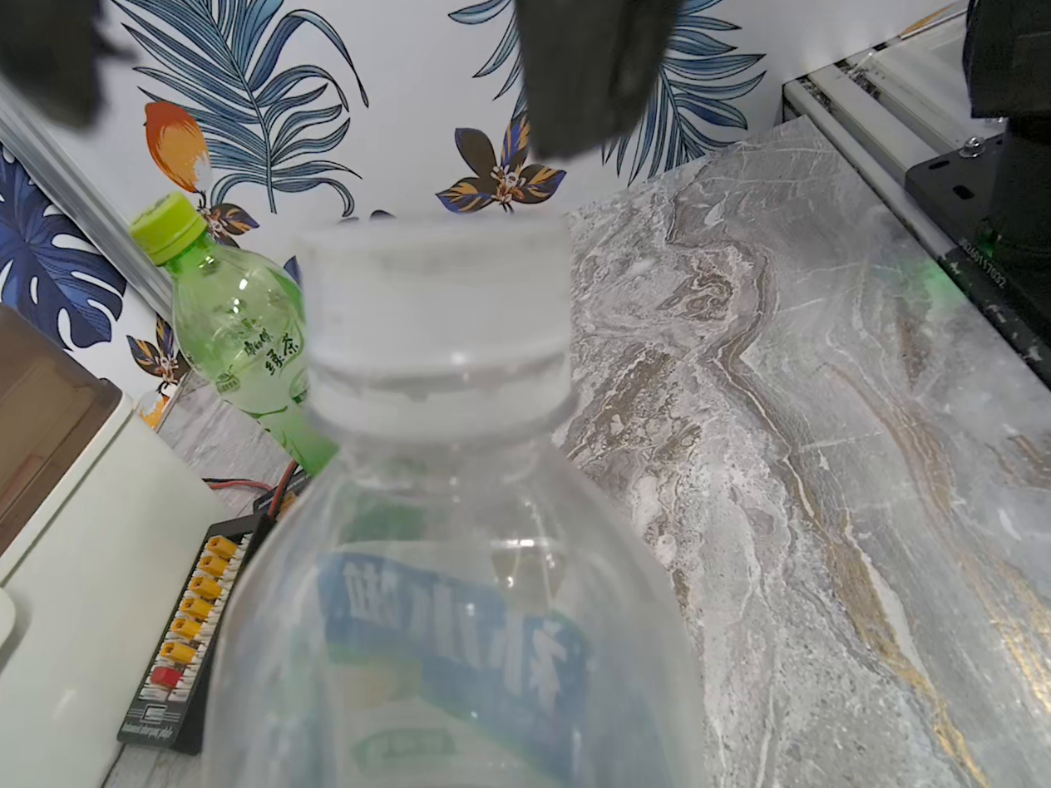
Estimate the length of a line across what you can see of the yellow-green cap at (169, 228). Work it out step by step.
Actual size ≈ 2.9 cm
Edge pixels: (142, 249), (195, 209)
Size in pixels = √((195 - 142)² + (249 - 209)²) = 66 px
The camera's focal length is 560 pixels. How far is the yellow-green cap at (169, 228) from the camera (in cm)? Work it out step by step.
Distance from the camera = focal length · actual size / size in pixels = 560 · 2.9 / 66 = 24.6 cm
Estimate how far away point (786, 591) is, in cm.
25.3
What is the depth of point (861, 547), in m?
0.252
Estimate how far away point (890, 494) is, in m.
0.260
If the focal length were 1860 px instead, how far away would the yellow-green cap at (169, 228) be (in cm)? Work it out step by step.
Distance from the camera = focal length · actual size / size in pixels = 1860 · 2.9 / 66 = 81.7 cm
